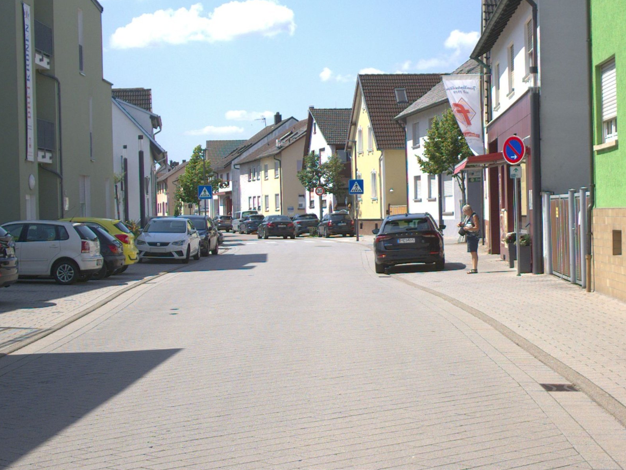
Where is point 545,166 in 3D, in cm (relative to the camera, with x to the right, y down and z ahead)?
(499, -147, 2890)

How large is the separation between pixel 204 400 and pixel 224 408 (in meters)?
0.54

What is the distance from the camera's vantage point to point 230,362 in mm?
14274

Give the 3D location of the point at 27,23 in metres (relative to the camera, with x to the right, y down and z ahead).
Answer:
(-8.32, -6.10, 39.33)

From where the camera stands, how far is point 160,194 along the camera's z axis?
216 feet

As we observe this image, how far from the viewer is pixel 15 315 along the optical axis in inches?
860

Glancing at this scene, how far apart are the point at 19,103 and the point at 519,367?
28289 mm

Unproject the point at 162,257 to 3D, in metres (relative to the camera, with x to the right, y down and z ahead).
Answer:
(-4.81, 0.71, 43.14)

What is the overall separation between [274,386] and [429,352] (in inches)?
127

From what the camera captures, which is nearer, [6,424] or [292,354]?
[6,424]

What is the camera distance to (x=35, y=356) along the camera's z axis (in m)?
15.9

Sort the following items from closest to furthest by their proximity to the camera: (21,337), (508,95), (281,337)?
(281,337), (21,337), (508,95)

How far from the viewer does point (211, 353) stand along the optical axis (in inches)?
602

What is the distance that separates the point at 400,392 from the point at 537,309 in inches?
358

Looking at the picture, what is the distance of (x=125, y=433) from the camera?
9.83m

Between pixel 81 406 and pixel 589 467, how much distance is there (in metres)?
4.76

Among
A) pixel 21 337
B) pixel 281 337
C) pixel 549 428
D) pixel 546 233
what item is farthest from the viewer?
pixel 546 233

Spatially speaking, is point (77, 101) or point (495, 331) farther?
point (77, 101)

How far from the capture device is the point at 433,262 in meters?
33.7

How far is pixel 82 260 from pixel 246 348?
15.9 metres

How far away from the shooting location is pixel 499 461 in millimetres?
8459

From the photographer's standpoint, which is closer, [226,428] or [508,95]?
[226,428]

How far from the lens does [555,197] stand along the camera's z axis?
28.8 m
